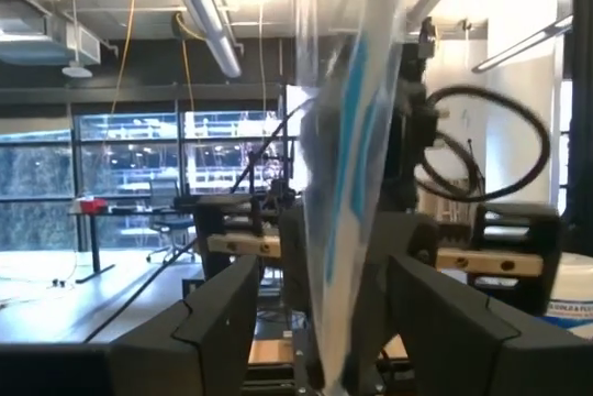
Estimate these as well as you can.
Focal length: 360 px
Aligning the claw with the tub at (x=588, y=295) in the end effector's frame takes 29.4 cm to the right and 16.1 cm down.
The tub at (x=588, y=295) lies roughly 39.8 cm from the fingertips.
